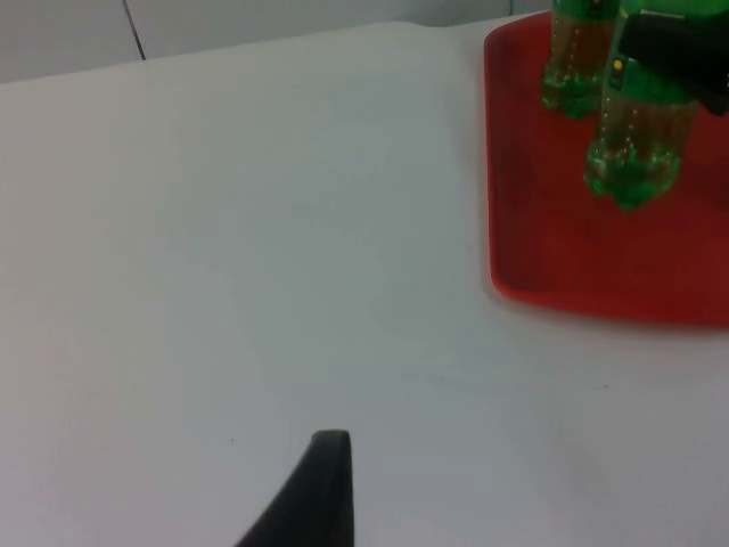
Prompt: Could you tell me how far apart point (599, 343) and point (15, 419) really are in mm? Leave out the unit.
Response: 387

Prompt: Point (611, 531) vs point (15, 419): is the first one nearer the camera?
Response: Yes.

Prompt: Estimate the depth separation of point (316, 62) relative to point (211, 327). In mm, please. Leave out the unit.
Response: 206

